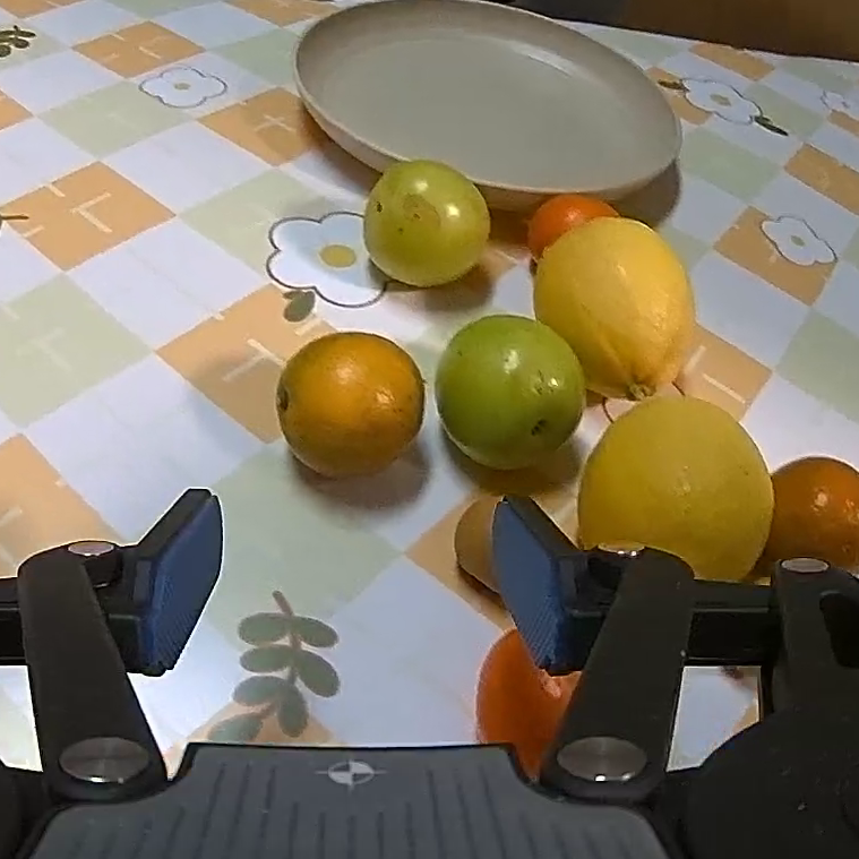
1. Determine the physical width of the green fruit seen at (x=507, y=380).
About 0.045 metres, judging by the image.
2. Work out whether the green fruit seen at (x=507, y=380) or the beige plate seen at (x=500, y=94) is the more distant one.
The beige plate sits farther back.
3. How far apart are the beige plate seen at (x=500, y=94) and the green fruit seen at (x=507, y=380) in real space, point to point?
Best guess: 0.237 metres.
